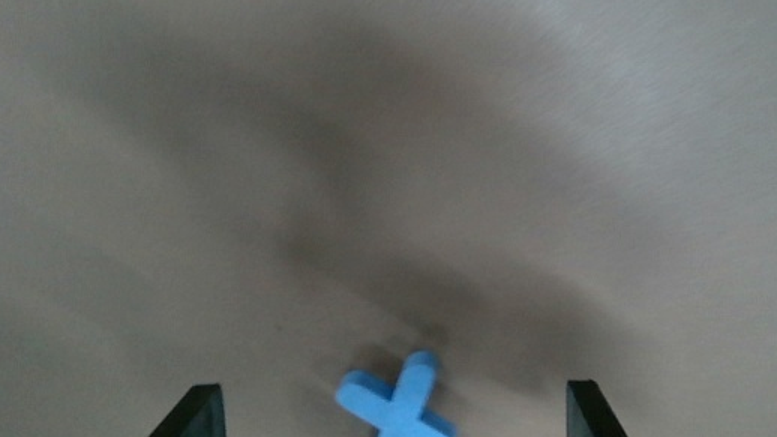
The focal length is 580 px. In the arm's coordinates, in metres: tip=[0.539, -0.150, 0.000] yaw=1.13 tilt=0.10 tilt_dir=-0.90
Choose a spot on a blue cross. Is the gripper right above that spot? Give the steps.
Blue cross: pixel (398, 419)
Where the gripper would land: (398, 385)
Offset right in the picture ≈ 0.000 m
Offset up in the picture ≈ -0.011 m
Picture right, in the arm's axes = (cos(yaw), sin(yaw)) = (cos(1.13), sin(1.13)) = (0.427, 0.904)
Picture up, in the arm's axes = (-sin(yaw), cos(yaw)) = (-0.904, 0.427)
Move = offset right × picture right + offset up × picture up = 0.000 × (0.427, 0.904) + (-0.011) × (-0.904, 0.427) = (0.010, -0.005) m
Target = tip + move = (0.539, -0.150) + (0.010, -0.005) = (0.549, -0.155) m
Distance to move = √(0.010² + (-0.005)²) = 0.011 m
Lined up (within 0.02 m)? 0.011 < 0.02, so yes
